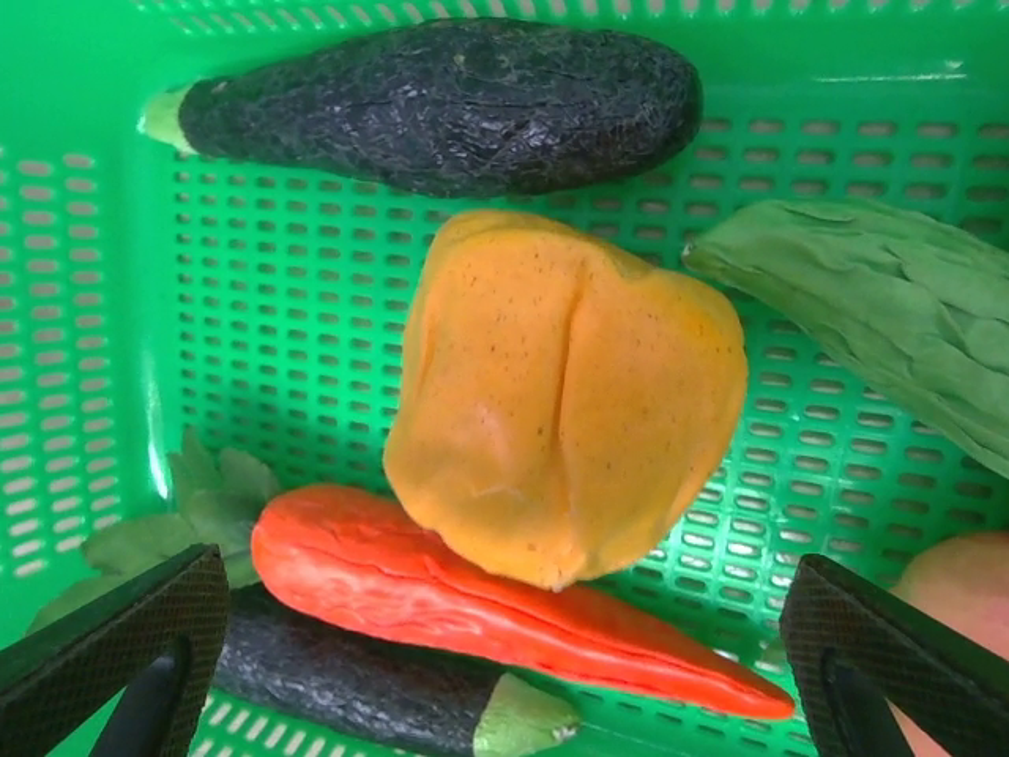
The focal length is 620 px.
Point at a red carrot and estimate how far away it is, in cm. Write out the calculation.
Location: (341, 555)
Opposite edges: (256, 527), (793, 706)
Size in the image = sqrt((793 - 256)**2 + (706 - 527)**2) = 566 px
Actual size ~ 14.6 cm
Depth = focal length * actual size / size in the image = 620 * 14.6 / 566 = 16.0 cm
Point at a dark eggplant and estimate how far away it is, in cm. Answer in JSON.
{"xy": [450, 106], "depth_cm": 13.3}
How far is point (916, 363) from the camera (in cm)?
11.4
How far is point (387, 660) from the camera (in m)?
0.186
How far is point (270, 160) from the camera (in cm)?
16.8
